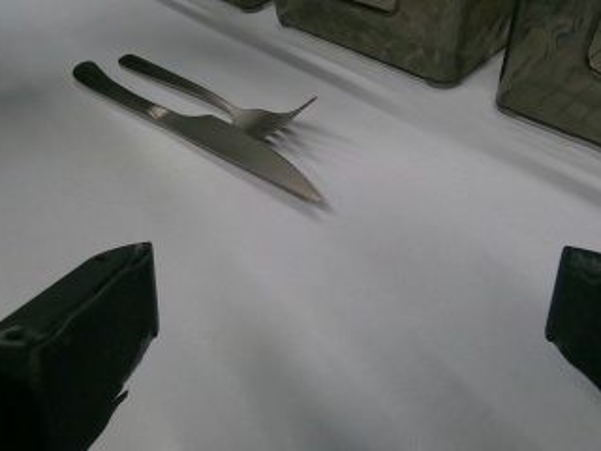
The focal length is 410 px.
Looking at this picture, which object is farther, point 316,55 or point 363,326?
point 316,55

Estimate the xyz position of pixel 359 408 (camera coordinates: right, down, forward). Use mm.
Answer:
(18, 54, 121)

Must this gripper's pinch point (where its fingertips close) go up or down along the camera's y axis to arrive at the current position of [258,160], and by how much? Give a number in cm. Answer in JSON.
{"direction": "up", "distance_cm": 3.7}

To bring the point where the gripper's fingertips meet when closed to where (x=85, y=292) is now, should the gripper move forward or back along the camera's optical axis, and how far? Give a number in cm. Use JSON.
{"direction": "back", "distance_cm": 4.6}

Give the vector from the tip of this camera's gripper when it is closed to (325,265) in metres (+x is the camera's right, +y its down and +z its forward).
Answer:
(-0.002, 0.009, 0.042)

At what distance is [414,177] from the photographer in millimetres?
174

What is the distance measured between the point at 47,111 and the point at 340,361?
0.254 meters

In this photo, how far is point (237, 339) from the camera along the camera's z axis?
0.143 metres

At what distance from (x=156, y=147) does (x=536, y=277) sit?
0.618 ft

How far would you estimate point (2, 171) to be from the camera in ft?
0.768

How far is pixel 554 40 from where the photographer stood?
16.1 centimetres

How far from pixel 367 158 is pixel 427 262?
0.061 m

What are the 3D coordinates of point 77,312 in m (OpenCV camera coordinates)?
(-0.034, 0.013, 0.063)

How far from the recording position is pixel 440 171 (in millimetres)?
173

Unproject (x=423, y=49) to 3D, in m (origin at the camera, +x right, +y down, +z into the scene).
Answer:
(0.062, -0.089, 0.204)

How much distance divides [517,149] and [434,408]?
0.380 ft

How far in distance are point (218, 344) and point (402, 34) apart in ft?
0.575

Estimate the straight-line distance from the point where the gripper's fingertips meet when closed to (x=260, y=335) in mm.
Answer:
50

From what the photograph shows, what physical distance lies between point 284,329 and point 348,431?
39 mm

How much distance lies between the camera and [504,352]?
0.401 feet

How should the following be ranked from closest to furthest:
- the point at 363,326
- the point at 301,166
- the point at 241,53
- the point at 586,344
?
the point at 586,344
the point at 363,326
the point at 301,166
the point at 241,53

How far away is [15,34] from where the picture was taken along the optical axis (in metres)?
0.364

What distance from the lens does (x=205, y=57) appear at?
274 mm

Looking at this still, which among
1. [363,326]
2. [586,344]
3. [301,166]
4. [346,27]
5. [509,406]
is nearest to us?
[586,344]

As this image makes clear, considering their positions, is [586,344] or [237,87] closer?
[586,344]

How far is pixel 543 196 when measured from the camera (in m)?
0.155

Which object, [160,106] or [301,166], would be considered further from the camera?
[160,106]
